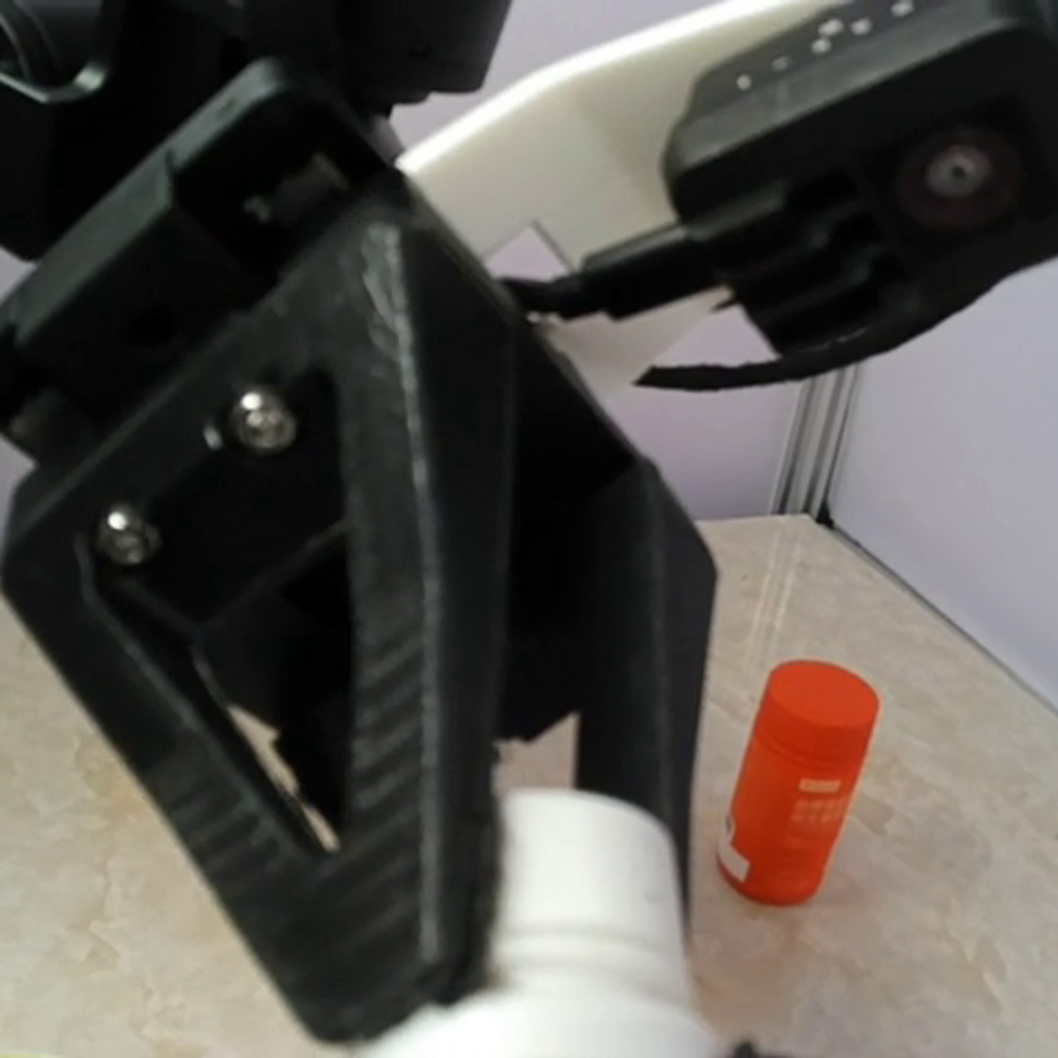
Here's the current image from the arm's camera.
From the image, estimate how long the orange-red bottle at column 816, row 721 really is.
11.7 centimeters
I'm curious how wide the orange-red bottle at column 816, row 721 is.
5.1 centimeters
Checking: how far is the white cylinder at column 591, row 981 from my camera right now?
8.0 centimeters
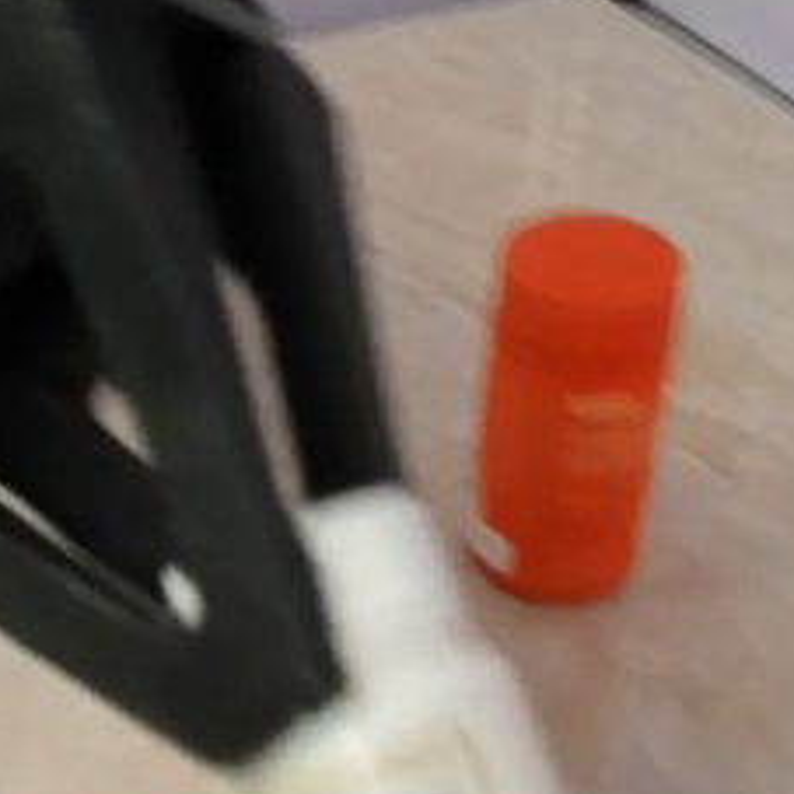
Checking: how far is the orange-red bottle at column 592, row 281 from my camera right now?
47.5 centimeters
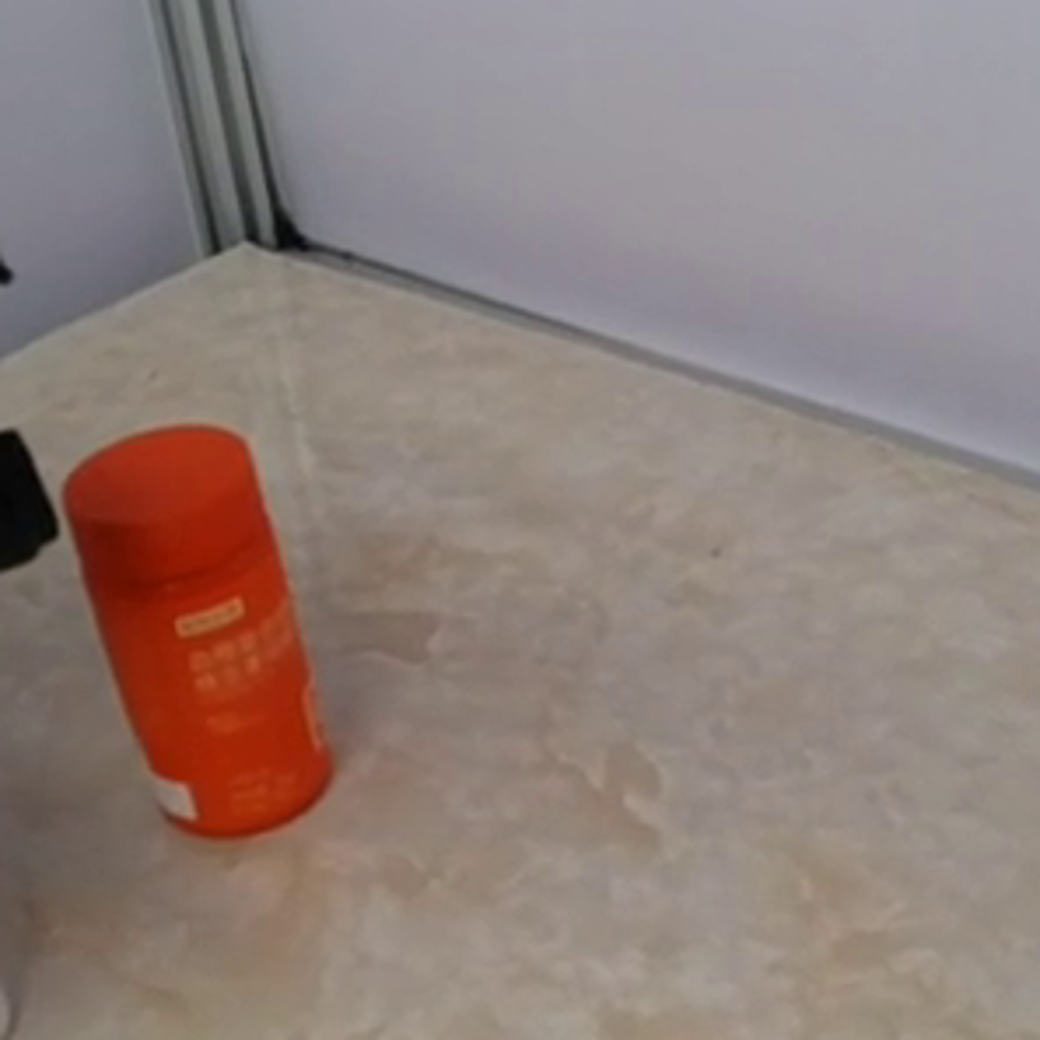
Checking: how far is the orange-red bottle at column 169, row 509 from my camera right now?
44.2 centimeters
